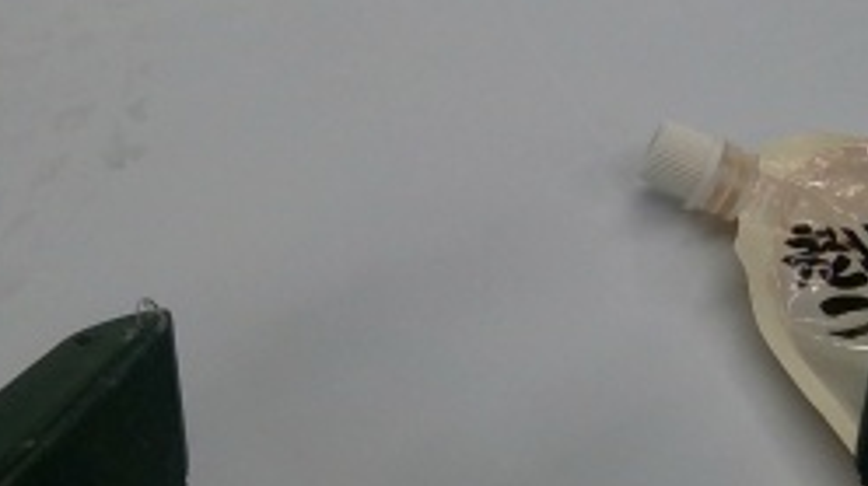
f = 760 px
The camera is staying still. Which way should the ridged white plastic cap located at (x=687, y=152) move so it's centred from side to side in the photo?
left
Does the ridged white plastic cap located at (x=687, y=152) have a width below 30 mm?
Yep.
